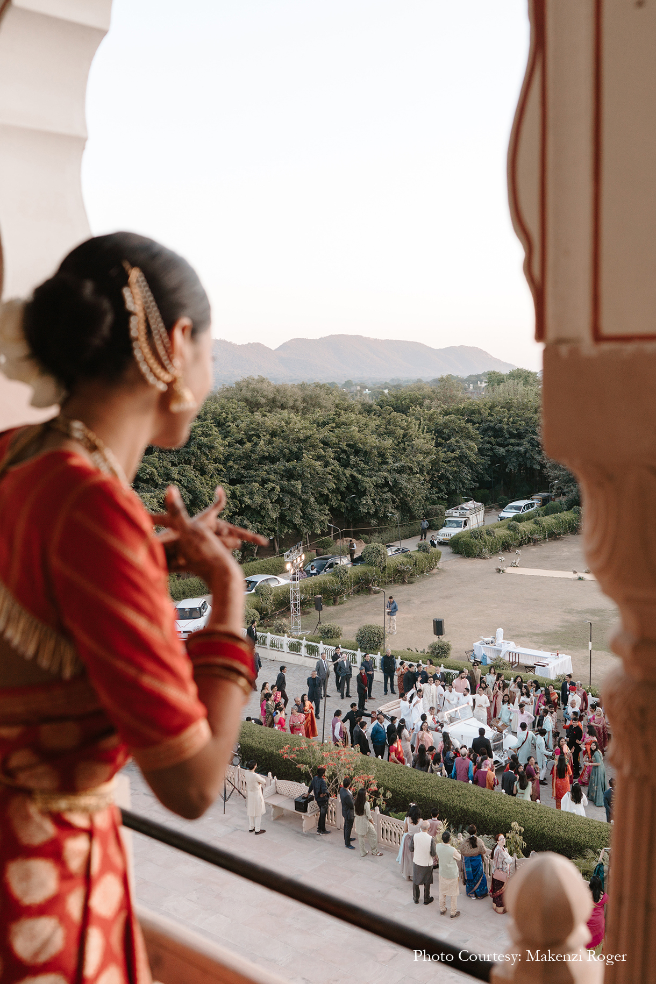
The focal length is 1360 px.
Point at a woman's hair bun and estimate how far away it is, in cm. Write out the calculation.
Location: (69, 327)
Opposite edges: (64, 271), (73, 381)
Apparent size = sqrt((73 - 64)**2 + (381 - 271)**2) = 110 px
Actual size ~ 11.0 cm
Depth = focal length * actual size / apparent size = 1360 * 11.0 / 110 = 136.0 cm
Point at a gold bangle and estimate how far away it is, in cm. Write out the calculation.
Location: (225, 676)
Opposite edges: (195, 666), (252, 686)
Apparent size = sqrt((252 - 195)**2 + (686 - 666)**2) = 60 px
Actual size ~ 6.1 cm
Depth = focal length * actual size / apparent size = 1360 * 6.1 / 60 = 138.3 cm
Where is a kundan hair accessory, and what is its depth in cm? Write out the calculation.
Location: (161, 346)
Opposite edges: (125, 261), (180, 412)
Apparent size = sqrt((180 - 125)**2 + (412 - 261)**2) = 161 px
Actual size ~ 16.2 cm
Depth = focal length * actual size / apparent size = 1360 * 16.2 / 161 = 136.8 cm
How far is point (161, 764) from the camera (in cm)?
131.6
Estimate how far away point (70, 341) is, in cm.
136.2
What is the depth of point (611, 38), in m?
1.394
